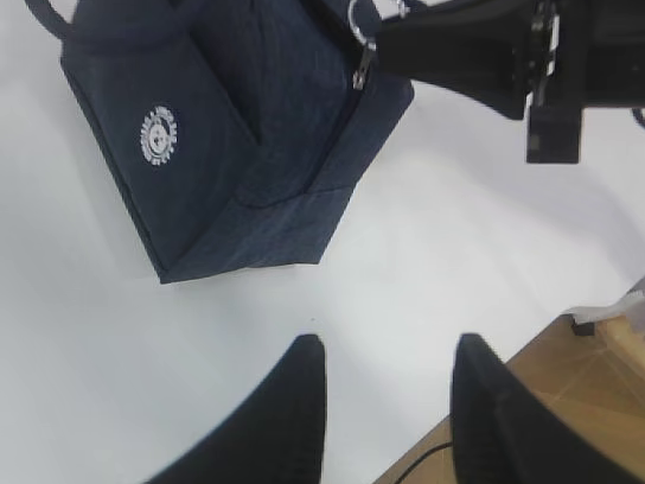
<question>I need the distance from the fingertips to the bag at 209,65.</question>
<answer>Approx. 0.21 metres.</answer>
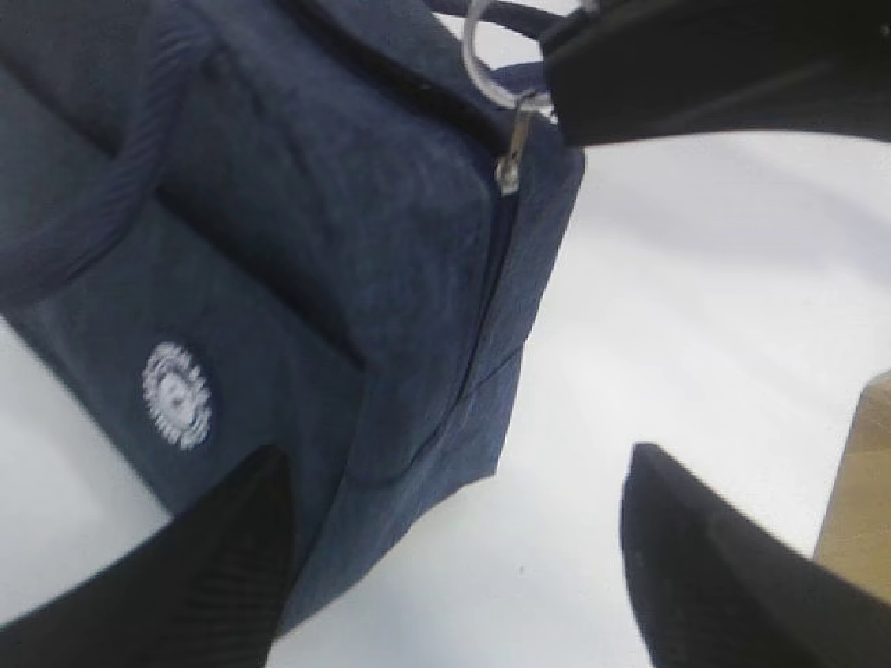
<question>I need the distance from the fingertips to the bag at 387,251.</question>
<answer>Approx. 0.05 metres.</answer>
